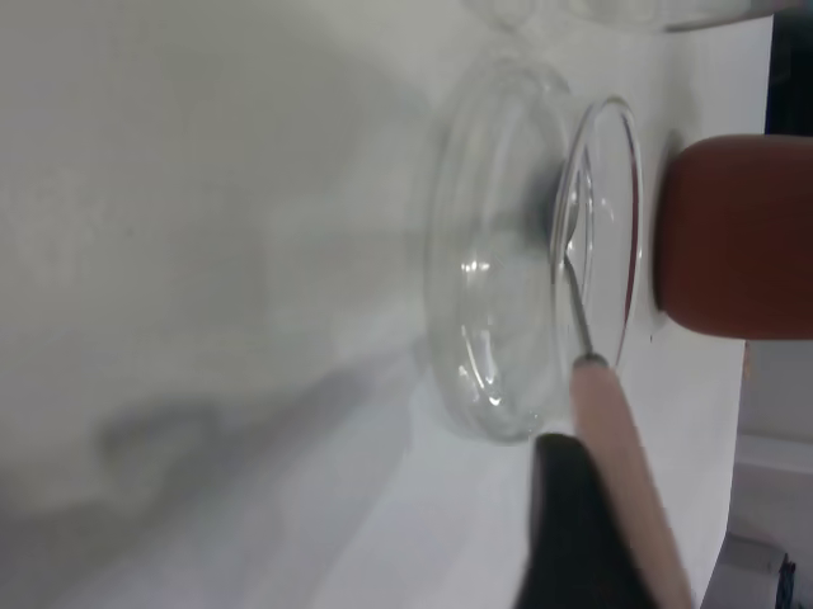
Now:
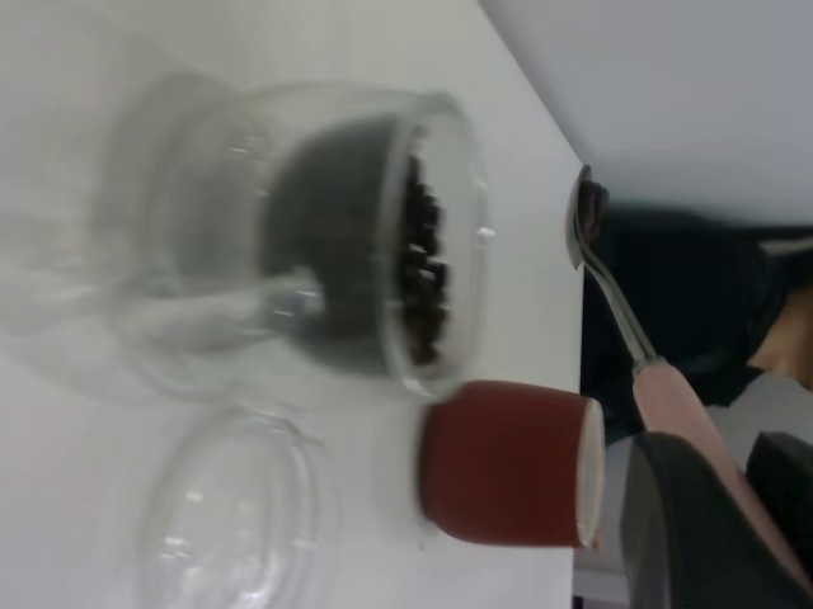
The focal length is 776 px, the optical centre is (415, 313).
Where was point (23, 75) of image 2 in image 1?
out of view
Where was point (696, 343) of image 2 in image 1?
out of view
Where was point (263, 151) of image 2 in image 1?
out of view
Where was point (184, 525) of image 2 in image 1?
[461, 210]
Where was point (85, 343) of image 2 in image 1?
out of view
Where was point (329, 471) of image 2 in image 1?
[585, 205]
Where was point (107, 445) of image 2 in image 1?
[386, 46]
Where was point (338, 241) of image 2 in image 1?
out of view
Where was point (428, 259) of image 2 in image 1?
out of view
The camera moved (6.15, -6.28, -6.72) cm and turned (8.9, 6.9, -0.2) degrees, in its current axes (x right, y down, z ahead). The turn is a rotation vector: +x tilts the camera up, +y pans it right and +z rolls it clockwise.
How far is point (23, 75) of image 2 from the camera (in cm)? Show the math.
Match in image 1: out of view, so can't triangulate
Depth by eye ≈ 18.4 cm
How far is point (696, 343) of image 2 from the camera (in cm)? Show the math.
Match in image 1: out of view, so can't triangulate
Depth by eye ≈ 118.4 cm
